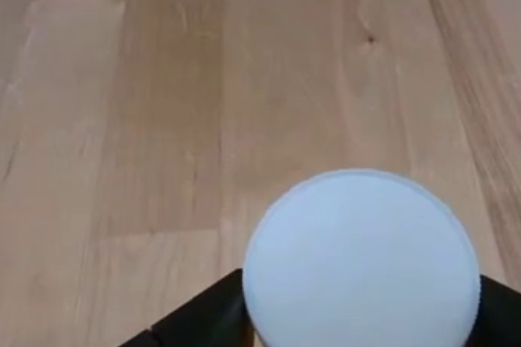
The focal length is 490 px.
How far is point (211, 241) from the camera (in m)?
0.168
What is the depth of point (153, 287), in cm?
16.1
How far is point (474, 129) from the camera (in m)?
0.185
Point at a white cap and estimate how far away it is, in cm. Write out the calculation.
Pixel: (361, 279)
Edge pixels: (244, 284), (479, 284)
Apparent span = 479 - 244 = 235 px
True span ≈ 4.1 cm
Depth = focal length * true span / apparent span = 490 * 4.1 / 235 = 8.5 cm
